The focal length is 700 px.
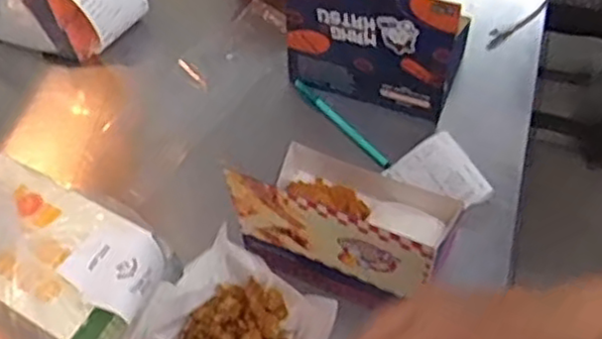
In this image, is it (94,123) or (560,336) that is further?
(94,123)

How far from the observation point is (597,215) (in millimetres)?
1706

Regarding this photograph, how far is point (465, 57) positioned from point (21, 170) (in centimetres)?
49.0

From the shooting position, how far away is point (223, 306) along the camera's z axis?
0.607 m

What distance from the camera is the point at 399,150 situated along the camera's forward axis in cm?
79.0

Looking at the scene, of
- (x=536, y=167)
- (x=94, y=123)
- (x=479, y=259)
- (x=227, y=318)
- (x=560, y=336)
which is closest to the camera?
(x=560, y=336)

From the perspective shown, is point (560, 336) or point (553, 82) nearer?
point (560, 336)

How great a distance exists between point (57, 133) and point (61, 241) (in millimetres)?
248

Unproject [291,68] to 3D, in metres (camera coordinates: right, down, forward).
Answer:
(-0.011, -0.112, 0.781)

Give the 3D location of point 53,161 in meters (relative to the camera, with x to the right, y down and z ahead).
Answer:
(-0.271, -0.009, 0.760)

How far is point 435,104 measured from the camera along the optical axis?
73.2 centimetres

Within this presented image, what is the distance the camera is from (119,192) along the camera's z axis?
0.746m

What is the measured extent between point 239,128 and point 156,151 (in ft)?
0.314

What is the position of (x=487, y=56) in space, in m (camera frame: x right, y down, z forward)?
(0.212, -0.129, 0.803)

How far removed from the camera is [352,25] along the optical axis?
0.693m

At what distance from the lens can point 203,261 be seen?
2.033 feet

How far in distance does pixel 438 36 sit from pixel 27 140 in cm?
45.9

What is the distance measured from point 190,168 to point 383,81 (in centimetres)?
22.5

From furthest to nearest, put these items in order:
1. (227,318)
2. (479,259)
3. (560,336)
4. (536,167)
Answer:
(536,167)
(479,259)
(227,318)
(560,336)

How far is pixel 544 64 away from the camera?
70.01 inches

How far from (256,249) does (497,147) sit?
31.5cm

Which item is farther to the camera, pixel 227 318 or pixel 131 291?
pixel 227 318

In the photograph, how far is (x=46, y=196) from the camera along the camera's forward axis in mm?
609
